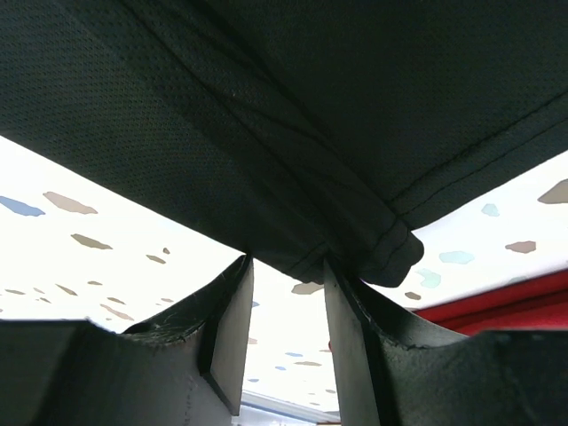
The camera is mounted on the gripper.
What is the depth value of pixel (277, 366) (centimetres)?
32.2 cm or so.
Check whether the distance from the camera to pixel (422, 35) is below 3 cm. Reply YES or NO.
NO
Which sits closer to the camera, pixel (137, 195) or pixel (145, 75), in this frame?
Pixel (145, 75).
How much distance separates the camera from pixel (107, 340) (centimetres)?
About 3.9 cm from the camera.
How much distance separates the camera from pixel (240, 328) (centimetres)?
Roughly 11.0 cm.
